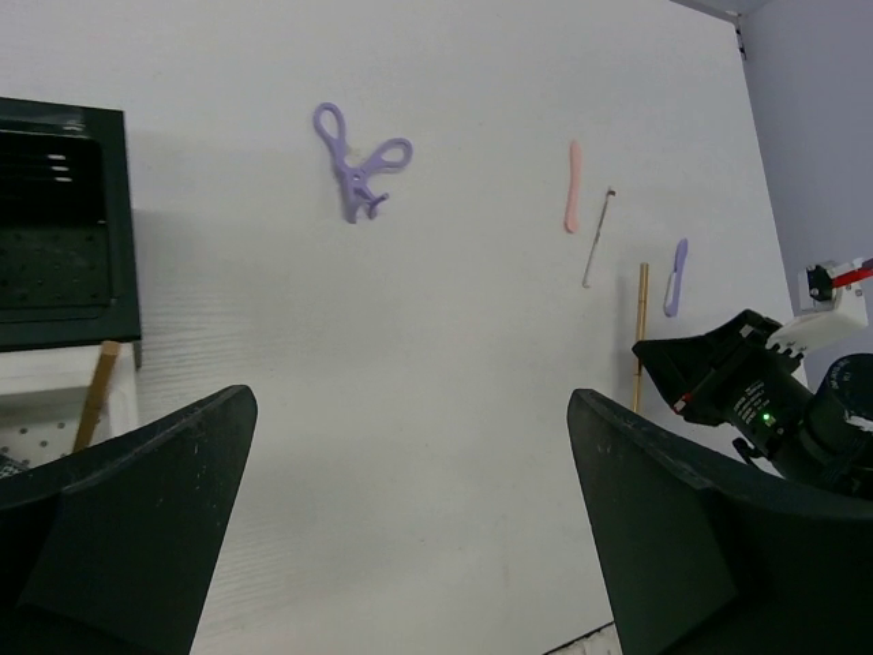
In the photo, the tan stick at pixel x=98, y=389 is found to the left of the gripper.
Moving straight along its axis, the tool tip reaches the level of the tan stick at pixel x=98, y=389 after 0.04 m.
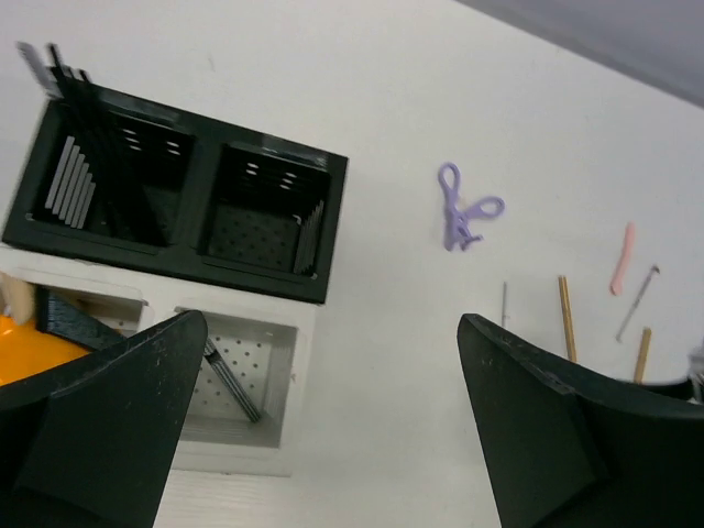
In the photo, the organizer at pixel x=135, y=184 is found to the left of the gripper.
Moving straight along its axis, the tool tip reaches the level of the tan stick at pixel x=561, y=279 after 0.23 m.
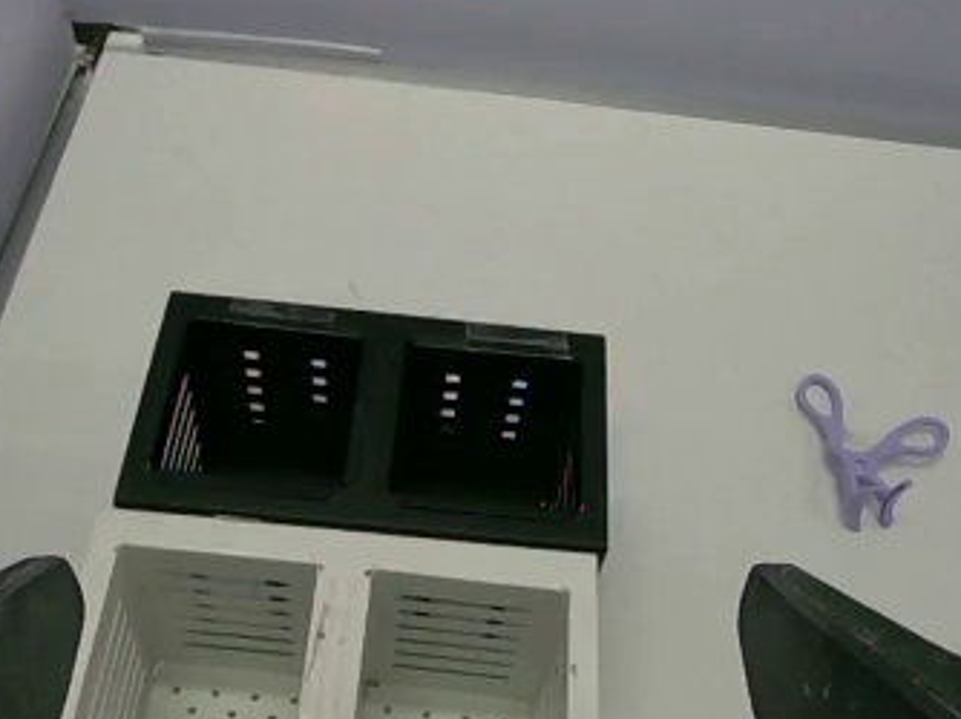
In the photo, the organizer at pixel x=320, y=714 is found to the left of the gripper.
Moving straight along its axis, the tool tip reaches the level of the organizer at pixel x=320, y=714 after 0.09 m.
